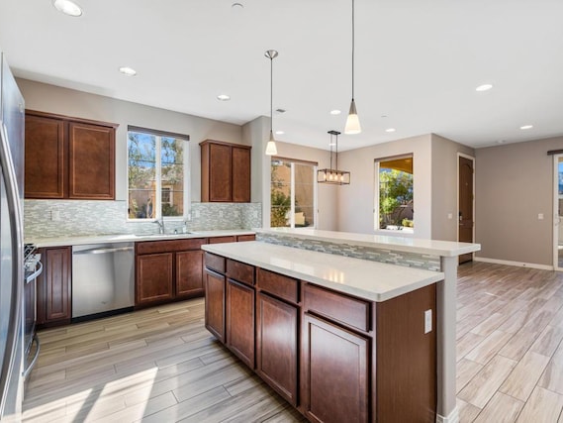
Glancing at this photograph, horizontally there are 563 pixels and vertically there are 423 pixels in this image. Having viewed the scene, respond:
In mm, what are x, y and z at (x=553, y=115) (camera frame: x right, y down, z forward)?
(4254, -1504, 4643)

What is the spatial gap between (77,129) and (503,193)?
8167 millimetres

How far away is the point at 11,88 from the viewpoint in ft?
4.11

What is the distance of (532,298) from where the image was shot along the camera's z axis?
418 cm

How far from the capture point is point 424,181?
560cm

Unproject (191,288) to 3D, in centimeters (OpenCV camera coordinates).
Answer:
(-125, 107, 388)

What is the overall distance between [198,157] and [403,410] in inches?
161

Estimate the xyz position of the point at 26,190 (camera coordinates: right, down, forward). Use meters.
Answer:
(-2.79, -0.23, 2.99)

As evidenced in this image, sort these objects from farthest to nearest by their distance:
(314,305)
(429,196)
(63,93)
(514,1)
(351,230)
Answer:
(351,230) → (429,196) → (63,93) → (514,1) → (314,305)

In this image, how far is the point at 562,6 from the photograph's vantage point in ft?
7.19

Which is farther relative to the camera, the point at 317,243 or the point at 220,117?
the point at 220,117

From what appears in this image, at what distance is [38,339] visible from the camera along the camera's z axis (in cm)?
266

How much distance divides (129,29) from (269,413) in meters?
3.13

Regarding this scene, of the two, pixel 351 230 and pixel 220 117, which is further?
pixel 351 230

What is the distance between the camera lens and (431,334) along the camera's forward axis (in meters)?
1.71

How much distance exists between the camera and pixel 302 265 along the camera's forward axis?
1.91 meters

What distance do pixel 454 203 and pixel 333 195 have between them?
2.63 m

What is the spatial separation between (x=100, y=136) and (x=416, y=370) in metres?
3.97

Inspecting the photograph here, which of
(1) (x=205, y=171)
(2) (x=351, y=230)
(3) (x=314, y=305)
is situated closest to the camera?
(3) (x=314, y=305)

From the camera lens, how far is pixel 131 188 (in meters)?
4.03

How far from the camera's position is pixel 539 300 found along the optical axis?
4.09m

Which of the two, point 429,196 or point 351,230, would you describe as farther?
point 351,230

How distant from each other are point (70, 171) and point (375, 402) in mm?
3766
